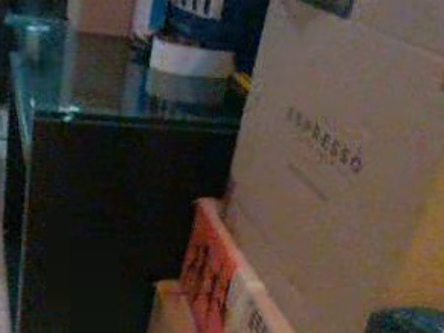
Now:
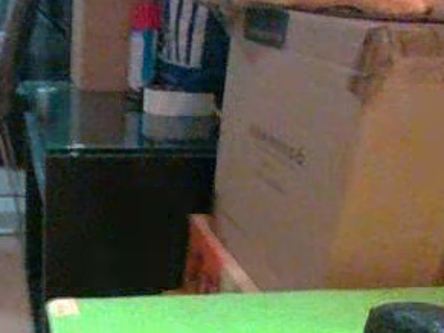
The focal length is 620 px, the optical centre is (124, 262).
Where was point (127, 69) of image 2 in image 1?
[133, 12]
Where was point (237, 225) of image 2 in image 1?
[257, 224]
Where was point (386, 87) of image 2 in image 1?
out of view
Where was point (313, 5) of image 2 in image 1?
out of view
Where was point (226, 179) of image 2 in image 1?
[248, 166]
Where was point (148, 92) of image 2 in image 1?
[157, 44]
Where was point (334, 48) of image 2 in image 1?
[429, 29]
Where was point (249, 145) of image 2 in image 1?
[284, 132]
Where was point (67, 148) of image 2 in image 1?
[59, 111]
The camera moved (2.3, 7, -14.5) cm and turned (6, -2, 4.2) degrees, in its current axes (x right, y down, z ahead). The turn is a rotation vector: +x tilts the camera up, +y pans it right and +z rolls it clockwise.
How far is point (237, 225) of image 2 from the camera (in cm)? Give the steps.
In image 1: (257, 224)
Lens distortion: small
Corrected for the turn = (257, 224) rotated by (-6, 2, -4.2) degrees = (279, 278)
Shift in y = 278 - 225 = 53 px
Pixels from centre = 278 - 262 = 16 px
Depth = (focal length · move down - pixels from centre · move ahead) / shift = (620 · 7 - 16 · (-14.5)) / 53 = (4340 - (-232)) / 53 = 4572 / 53 = 86.3 cm
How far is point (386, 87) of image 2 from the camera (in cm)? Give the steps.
In image 1: out of view, so can't triangulate
Depth ≈ 56.4 cm
